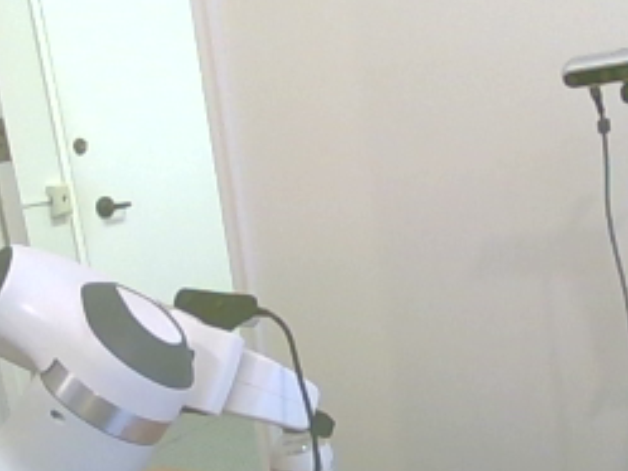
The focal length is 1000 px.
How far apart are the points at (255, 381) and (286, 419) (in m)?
0.040
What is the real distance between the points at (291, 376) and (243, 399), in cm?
4.3
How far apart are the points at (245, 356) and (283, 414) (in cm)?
5.4
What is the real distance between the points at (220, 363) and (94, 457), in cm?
13.1
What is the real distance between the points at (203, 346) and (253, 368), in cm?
4.1
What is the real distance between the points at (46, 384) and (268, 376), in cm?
17.6
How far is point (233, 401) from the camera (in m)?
0.751
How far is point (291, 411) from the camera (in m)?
0.770
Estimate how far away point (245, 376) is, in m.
0.752
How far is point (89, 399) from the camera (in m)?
0.637
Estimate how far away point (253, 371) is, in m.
0.753
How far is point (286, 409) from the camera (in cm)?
76.7
